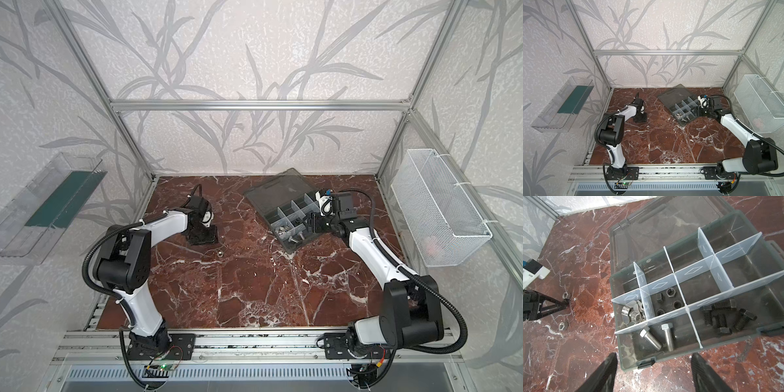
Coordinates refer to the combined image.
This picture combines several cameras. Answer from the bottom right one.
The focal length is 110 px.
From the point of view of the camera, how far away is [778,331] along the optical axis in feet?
0.460

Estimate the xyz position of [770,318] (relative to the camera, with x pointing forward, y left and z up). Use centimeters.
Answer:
(18.5, -19.6, -3.8)

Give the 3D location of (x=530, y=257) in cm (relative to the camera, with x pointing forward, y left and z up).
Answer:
(57.2, 64.6, 18.2)

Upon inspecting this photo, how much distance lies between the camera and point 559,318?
371 mm

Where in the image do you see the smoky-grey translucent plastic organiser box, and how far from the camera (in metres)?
[771, 304], 0.190 metres

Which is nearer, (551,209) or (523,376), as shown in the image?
(523,376)

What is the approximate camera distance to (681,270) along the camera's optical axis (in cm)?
20.2

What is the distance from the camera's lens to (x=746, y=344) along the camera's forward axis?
7.42 inches

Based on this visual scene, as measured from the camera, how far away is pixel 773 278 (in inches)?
6.53

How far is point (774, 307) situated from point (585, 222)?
648 millimetres

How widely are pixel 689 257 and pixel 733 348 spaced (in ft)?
0.633

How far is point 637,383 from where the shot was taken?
23.3 centimetres

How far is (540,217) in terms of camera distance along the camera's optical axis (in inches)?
22.92

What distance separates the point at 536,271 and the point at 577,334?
0.637 ft

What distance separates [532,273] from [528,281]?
0.84 inches

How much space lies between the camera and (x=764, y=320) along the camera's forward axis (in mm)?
188

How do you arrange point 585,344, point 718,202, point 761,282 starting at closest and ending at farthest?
point 761,282 → point 718,202 → point 585,344

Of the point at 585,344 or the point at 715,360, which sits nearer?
the point at 715,360
